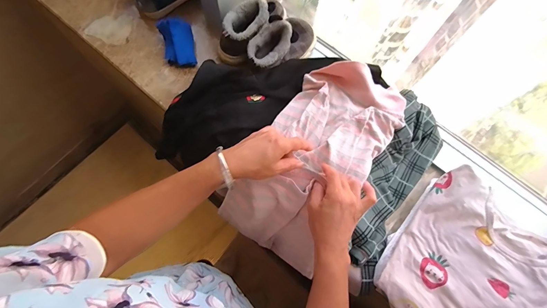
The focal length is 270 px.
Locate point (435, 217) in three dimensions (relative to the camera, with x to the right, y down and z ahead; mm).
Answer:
(315, 123, 534)

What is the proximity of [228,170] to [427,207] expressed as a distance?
40.4 centimetres

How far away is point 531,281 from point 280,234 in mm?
465

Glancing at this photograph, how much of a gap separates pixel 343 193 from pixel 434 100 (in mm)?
573

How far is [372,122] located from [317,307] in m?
0.346

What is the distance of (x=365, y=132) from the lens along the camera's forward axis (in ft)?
1.773

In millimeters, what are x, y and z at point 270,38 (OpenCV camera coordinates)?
(-6, -272, 648)

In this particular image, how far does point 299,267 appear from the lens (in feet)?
1.949

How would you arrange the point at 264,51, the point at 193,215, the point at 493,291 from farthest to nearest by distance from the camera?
the point at 193,215
the point at 264,51
the point at 493,291

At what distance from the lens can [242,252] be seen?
1.533 m

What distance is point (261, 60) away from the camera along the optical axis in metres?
0.610

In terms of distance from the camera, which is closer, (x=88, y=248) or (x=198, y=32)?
(x=88, y=248)

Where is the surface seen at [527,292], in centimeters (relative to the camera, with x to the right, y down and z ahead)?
(45.8, 24.9, 49.3)

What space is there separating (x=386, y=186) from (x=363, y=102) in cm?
18.3

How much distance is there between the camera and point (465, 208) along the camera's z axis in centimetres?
52.0

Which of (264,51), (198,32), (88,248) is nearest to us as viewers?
(88,248)

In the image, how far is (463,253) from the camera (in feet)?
1.703

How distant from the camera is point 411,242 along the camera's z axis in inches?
20.68

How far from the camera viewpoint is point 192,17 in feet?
2.638

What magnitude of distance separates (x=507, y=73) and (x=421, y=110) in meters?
0.295

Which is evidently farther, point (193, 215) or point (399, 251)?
point (193, 215)

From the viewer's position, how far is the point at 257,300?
1460mm

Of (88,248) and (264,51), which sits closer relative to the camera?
(88,248)
